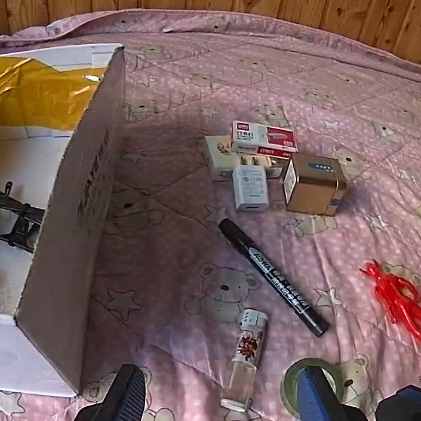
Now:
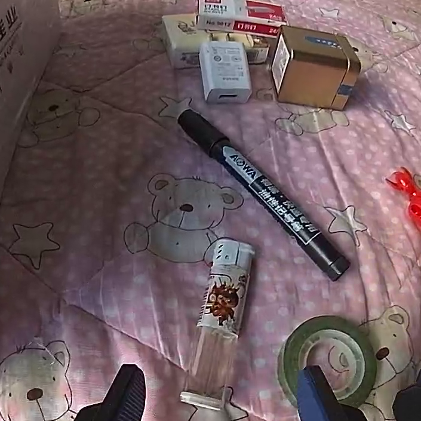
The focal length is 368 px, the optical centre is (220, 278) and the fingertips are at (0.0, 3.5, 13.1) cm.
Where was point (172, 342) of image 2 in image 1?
[216, 370]
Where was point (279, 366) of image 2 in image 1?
[281, 388]
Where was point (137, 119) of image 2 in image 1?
[190, 221]
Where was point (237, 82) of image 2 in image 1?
[259, 198]
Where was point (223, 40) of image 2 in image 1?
[249, 163]
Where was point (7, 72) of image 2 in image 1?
[102, 180]
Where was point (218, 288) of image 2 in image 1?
[245, 338]
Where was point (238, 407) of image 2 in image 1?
[254, 411]
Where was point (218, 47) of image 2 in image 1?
[247, 170]
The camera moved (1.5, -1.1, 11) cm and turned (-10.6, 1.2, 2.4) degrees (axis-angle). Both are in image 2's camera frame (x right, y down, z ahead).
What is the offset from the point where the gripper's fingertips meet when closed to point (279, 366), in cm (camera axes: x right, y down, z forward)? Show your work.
In image 1: (281, 388)
Lens distortion: too large to triangulate
Estimated depth ≈ 16.7 cm
Right of the camera ≈ 2.8 cm
Down from the camera ≈ 4.1 cm
From the fingertips = (right, down, depth) − fingertips = (2.8, 4.1, 16.7) − (0.0, 3.5, 13.1) = (2.8, 0.6, 3.6) cm
If I closed now, would that point be between the fingertips? no
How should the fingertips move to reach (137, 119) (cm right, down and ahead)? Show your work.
In image 1: (190, 221)
Lens distortion: too large to triangulate
Estimated depth ≈ 21.9 cm
Right of the camera ≈ -5.4 cm
Down from the camera ≈ -10.4 cm
From the fingertips = (right, down, depth) − fingertips = (-5.4, -10.4, 21.9) − (0.0, 3.5, 13.1) = (-5.4, -13.9, 8.8) cm
If I closed now, would that point be between the fingertips? no
